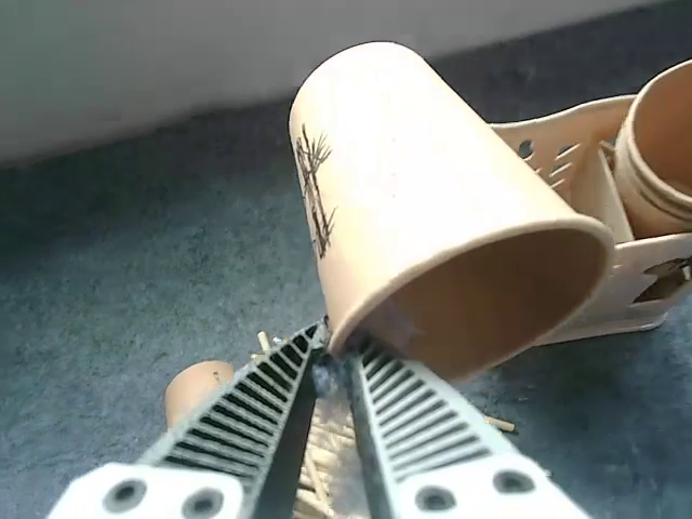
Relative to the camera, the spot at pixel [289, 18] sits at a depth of 0.419 meters.
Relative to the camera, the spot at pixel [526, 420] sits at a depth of 0.325 meters.
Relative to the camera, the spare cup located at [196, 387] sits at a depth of 0.313 meters.
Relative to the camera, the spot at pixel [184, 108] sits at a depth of 0.490 meters.
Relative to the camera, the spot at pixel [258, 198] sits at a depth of 0.438 meters.
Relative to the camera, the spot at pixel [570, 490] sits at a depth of 0.304 meters.
